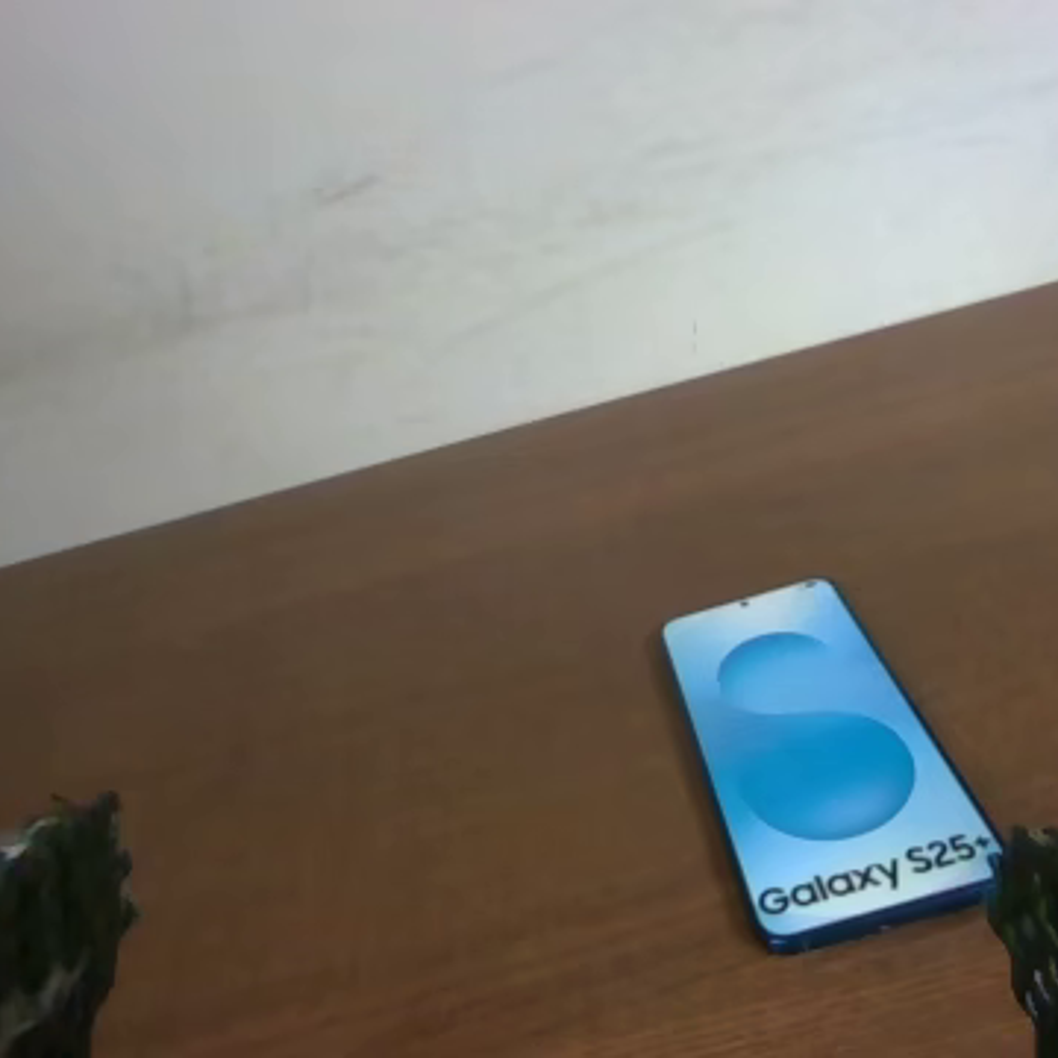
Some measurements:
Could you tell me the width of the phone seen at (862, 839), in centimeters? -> Around 7.4 centimeters.
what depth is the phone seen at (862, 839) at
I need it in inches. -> Around 11.5 inches.
